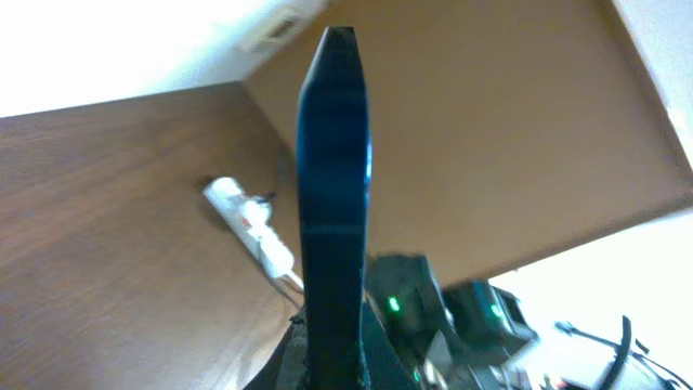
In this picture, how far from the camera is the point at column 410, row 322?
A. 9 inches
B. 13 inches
B
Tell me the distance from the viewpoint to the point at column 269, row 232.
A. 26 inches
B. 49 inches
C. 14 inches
A
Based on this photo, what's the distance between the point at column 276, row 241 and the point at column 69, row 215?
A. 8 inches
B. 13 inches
B
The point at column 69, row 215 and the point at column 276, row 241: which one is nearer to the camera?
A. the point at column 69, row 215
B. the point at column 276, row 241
A
